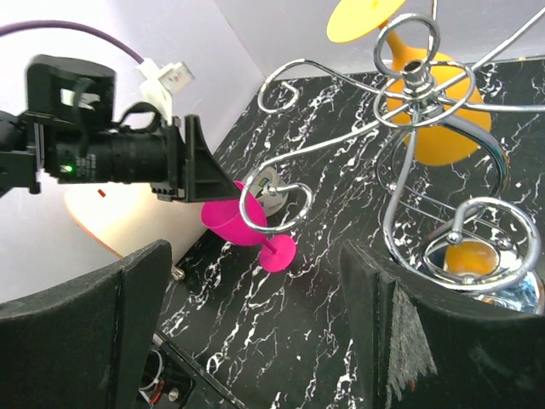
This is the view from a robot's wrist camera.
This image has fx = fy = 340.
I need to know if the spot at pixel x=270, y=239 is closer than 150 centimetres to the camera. Yes.
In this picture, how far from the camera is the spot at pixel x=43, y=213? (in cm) 68.9
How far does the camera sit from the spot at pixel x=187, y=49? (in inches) 32.8
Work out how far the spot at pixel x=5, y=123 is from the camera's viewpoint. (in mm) 303
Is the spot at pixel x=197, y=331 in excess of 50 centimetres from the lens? Yes.
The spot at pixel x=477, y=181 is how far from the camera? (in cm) 48.9
